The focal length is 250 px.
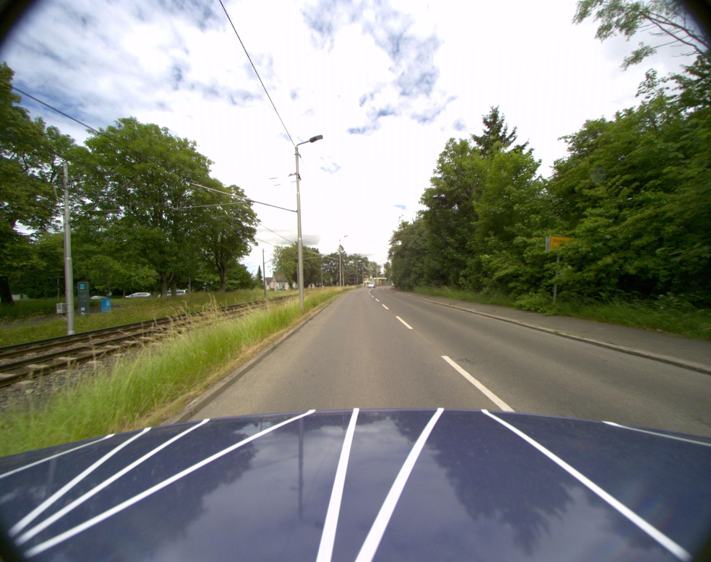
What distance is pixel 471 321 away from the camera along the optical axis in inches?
394

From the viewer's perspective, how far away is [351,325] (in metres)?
9.60

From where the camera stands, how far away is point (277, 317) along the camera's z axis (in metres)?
8.51

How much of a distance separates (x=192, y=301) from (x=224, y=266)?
976cm

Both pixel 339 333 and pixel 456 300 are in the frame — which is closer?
pixel 339 333

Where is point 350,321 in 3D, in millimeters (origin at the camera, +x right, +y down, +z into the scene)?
(-270, 1585, 10637)

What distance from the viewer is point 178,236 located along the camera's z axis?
77.1 ft

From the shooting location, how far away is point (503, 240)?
14.1 metres

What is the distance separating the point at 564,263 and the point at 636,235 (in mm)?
3215

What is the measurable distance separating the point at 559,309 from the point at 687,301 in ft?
9.80

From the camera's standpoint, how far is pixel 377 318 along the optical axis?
11.5 m

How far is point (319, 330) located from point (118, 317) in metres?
17.5

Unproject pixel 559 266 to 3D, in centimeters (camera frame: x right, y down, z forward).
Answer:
(751, -65, 925)

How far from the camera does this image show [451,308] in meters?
14.3

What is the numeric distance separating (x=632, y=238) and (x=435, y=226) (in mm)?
14535

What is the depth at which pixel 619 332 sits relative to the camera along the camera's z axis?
21.7 ft

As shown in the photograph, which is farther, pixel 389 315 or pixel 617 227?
pixel 389 315

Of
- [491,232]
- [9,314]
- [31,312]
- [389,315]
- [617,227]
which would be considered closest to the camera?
[617,227]

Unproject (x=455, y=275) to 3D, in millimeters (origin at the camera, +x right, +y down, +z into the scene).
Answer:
(7853, -660, 19923)

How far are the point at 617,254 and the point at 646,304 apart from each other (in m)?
1.65

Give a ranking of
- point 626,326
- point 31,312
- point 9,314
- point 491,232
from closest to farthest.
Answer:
point 626,326
point 491,232
point 9,314
point 31,312

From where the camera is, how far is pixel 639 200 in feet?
23.5

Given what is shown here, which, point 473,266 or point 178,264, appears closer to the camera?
point 473,266
